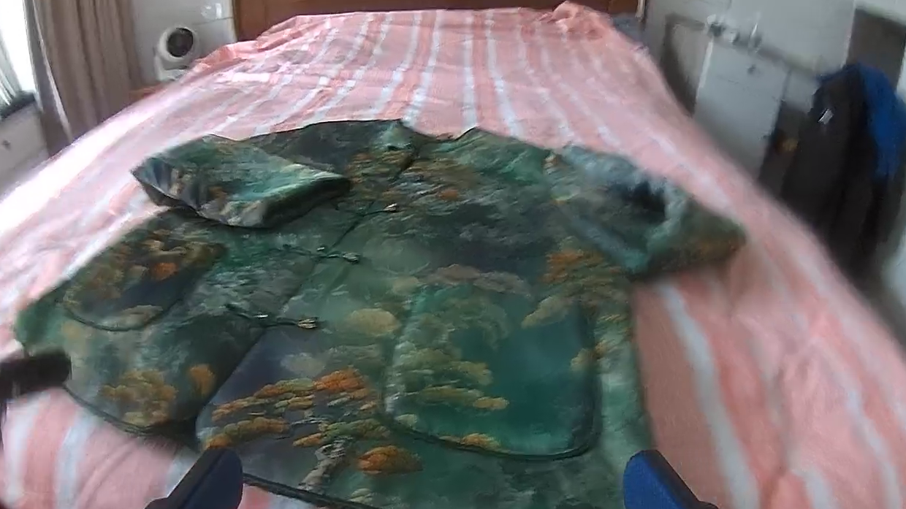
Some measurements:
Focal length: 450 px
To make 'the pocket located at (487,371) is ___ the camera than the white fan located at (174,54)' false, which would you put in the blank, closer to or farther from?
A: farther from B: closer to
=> A
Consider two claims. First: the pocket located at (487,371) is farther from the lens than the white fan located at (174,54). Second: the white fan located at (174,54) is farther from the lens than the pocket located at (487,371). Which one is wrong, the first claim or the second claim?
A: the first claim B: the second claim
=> A
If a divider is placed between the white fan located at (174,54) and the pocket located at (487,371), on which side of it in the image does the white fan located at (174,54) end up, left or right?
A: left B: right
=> A
